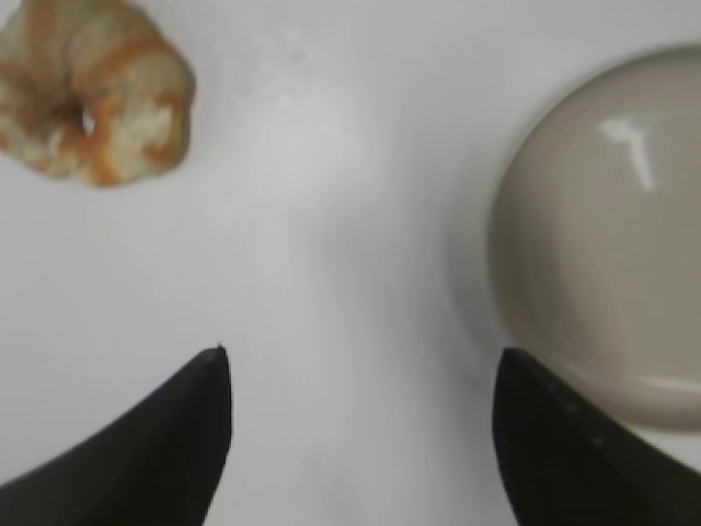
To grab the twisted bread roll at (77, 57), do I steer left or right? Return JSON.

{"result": "left"}

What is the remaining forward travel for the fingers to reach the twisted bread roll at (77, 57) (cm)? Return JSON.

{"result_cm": 17.8}

